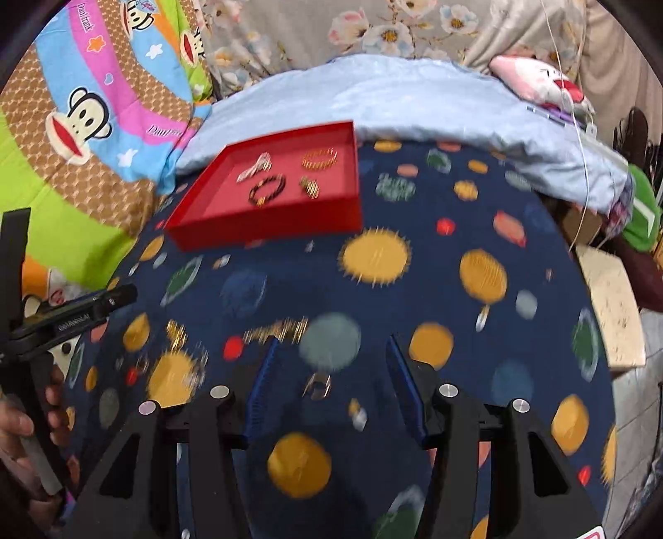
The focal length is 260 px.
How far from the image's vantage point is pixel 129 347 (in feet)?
0.73

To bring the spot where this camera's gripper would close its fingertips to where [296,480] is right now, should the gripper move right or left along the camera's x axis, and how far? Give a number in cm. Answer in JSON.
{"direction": "left", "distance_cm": 2.6}

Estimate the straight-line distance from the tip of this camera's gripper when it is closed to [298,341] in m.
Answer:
0.08

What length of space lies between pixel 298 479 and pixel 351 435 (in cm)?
5.1

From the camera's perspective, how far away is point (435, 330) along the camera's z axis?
0.628 feet

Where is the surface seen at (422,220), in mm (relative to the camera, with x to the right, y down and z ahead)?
(99, -64, 268)

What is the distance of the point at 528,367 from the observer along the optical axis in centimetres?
15.4

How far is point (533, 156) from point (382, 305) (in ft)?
1.50

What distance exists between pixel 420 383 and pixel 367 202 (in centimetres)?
25.5

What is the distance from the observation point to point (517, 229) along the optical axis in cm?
24.3

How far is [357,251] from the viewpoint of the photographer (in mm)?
254

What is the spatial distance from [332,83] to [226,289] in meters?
0.79

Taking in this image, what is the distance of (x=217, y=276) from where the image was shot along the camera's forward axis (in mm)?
264

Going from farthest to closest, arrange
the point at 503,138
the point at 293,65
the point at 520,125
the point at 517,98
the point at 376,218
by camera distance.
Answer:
the point at 293,65 > the point at 517,98 > the point at 520,125 > the point at 503,138 > the point at 376,218

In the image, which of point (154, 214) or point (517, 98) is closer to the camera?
point (154, 214)

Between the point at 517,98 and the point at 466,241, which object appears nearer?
the point at 466,241

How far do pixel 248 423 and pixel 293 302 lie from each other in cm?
16.7

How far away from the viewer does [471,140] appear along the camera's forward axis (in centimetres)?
36.4

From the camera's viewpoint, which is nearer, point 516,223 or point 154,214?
point 516,223

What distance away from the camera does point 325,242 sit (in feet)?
0.88

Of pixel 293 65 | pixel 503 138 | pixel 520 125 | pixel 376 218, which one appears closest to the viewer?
pixel 376 218

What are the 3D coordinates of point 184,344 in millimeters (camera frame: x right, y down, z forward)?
(-147, 65, 219)

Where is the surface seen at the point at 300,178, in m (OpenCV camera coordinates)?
(-0.049, -0.150, 0.361)

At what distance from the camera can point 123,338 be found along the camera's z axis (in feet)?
0.77

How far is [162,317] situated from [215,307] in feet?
0.25

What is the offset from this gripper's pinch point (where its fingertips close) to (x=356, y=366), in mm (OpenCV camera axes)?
(17, 29, 56)

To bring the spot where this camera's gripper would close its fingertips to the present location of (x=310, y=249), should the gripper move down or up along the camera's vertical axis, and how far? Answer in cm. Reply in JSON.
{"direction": "up", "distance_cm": 6.7}
